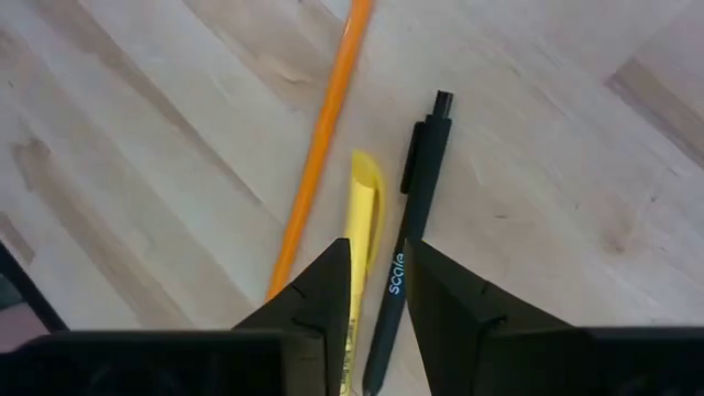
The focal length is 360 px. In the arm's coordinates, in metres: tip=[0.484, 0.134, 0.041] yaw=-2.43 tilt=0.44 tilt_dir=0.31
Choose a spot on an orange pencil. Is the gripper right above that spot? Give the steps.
Orange pencil: at (294, 227)
Where the gripper would land: (415, 225)
Error right in the image ≈ -0.056 m
Error up in the image ≈ -0.006 m
Image right, in the arm's axes = (cos(yaw), sin(yaw)) = (cos(-2.43), sin(-2.43)) = (-0.757, -0.653)
Image up, in the arm's axes = (-sin(yaw), cos(yaw)) = (0.653, -0.757)
Move = error right × image right + error up × image up = -0.056 × (-0.757, -0.653) + (-0.006) × (0.653, -0.757) = (0.038, 0.041) m
New position = tip + move = (0.484, 0.134) + (0.038, 0.041) = (0.522, 0.175) m
Distance to move = √(0.038² + 0.041²) = 0.056 m
Lined up (within 0.02 m)? 0.056 ≥ 0.02, so no
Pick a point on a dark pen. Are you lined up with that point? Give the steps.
Dark pen: at (431, 131)
Where the gripper would land: (415, 225)
Error right in the image ≈ 0.005 m
Error up in the image ≈ 0.038 m
Image right, in the arm's axes = (cos(yaw), sin(yaw)) = (cos(-2.43), sin(-2.43)) = (-0.757, -0.653)
Image up, in the arm's axes = (-sin(yaw), cos(yaw)) = (0.653, -0.757)
Move = error right × image right + error up × image up = 0.005 × (-0.757, -0.653) + 0.038 × (0.653, -0.757) = (0.021, -0.032) m
New position = tip + move = (0.484, 0.134) + (0.021, -0.032) = (0.505, 0.102) m
Distance to move = √(0.021² + (-0.032)²) = 0.038 m
Lined up (within 0.02 m)? 0.038 ≥ 0.02, so no
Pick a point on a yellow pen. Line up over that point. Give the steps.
Yellow pen: at (365, 205)
Where the gripper would land: (415, 225)
Error right in the image ≈ -0.020 m
Error up in the image ≈ 0.008 m
Image right, in the arm's axes = (cos(yaw), sin(yaw)) = (cos(-2.43), sin(-2.43)) = (-0.757, -0.653)
Image up, in the arm's axes = (-sin(yaw), cos(yaw)) = (0.653, -0.757)
Move = error right × image right + error up × image up = -0.020 × (-0.757, -0.653) + 0.008 × (0.653, -0.757) = (0.020, 0.007) m
New position = tip + move = (0.484, 0.134) + (0.020, 0.007) = (0.504, 0.141) m
Distance to move = √(0.020² + 0.007²) = 0.021 m
Already lined up (within 0.02 m)? 0.021 ≥ 0.02, so no
